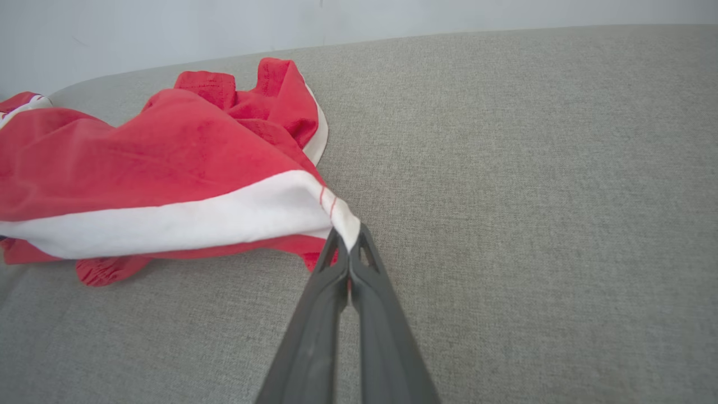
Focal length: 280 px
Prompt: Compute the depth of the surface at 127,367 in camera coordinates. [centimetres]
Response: approximately 14.1 centimeters

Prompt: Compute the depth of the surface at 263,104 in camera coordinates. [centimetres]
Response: approximately 20.1 centimeters

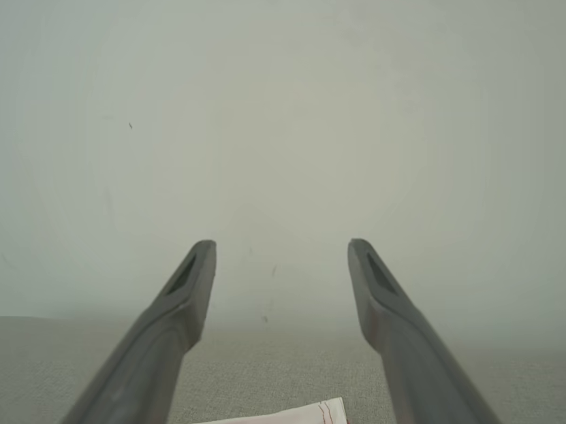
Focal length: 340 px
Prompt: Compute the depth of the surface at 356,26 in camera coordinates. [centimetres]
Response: approximately 35.5 centimeters

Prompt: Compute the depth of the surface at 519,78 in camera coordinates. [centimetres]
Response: approximately 32.6 centimeters

